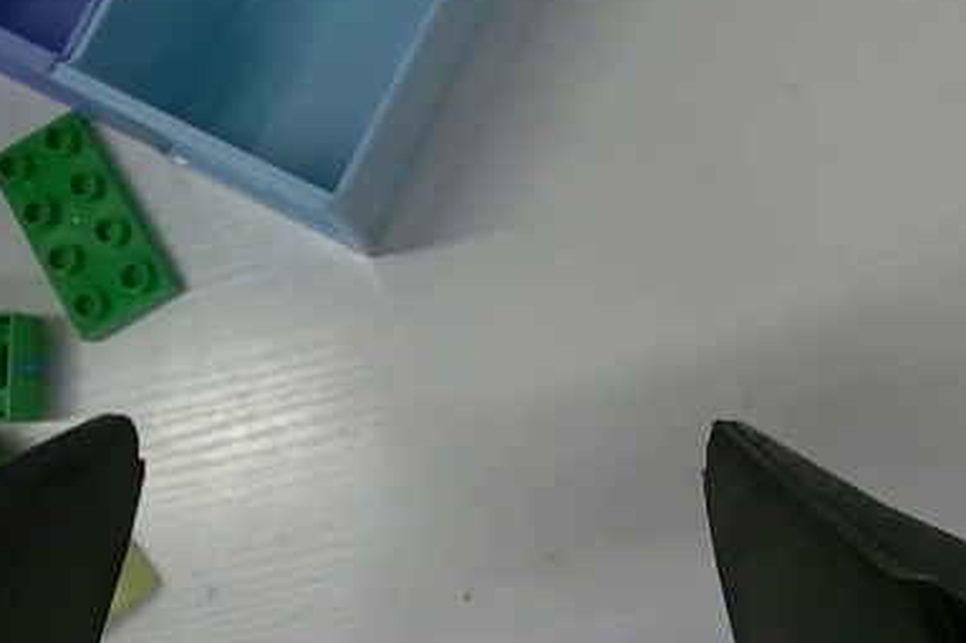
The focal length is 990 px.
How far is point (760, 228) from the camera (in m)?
0.294
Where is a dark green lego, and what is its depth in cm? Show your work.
Position in the image: (107, 263)
Edge pixels: (31, 136), (137, 320)
Size in the image = sqrt((137 - 31)^2 + (320 - 136)^2) = 212 px
Physical size ≈ 6.5 cm
Depth = focal length * physical size / size in the image = 990 * 6.5 / 212 = 30.4 cm
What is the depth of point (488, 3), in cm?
29.1
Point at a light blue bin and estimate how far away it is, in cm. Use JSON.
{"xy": [286, 28], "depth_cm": 30.2}
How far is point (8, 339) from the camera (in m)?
0.288
